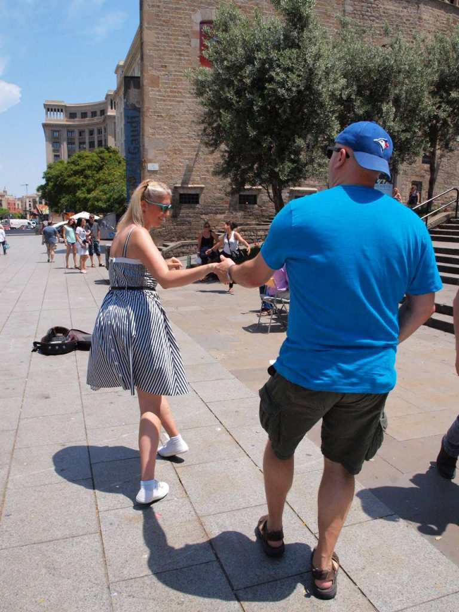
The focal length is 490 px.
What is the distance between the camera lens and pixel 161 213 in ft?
9.11

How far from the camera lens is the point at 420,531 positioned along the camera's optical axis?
2.65 metres

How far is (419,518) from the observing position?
2.76 m

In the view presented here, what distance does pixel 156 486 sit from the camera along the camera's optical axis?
2822 millimetres

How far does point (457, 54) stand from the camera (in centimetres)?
1883

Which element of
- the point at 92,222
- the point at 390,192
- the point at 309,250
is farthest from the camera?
the point at 390,192

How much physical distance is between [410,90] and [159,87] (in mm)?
9881

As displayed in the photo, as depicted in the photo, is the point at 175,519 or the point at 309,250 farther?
the point at 175,519

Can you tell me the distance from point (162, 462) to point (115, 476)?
0.33 m

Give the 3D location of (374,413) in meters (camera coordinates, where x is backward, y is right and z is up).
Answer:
(-1.97, 0.58, -0.43)

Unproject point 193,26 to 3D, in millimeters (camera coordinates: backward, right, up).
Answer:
(-20219, -1473, 11576)

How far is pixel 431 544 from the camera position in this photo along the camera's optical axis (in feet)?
8.30

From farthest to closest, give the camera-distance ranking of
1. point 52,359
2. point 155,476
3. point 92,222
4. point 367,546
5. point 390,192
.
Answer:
point 390,192 → point 92,222 → point 52,359 → point 155,476 → point 367,546

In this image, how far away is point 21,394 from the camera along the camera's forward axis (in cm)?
460

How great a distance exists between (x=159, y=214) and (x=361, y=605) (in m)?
2.16

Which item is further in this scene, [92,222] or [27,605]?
[92,222]

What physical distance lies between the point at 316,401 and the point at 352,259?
57 centimetres

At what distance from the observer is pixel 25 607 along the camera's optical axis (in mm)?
2051

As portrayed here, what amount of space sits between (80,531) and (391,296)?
1979mm

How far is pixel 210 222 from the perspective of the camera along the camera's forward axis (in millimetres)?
22438

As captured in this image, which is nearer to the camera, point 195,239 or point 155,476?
point 155,476

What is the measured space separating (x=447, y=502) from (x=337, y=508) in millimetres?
1262

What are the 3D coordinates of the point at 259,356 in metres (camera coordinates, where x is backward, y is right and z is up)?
(-6.11, 0.38, -0.63)
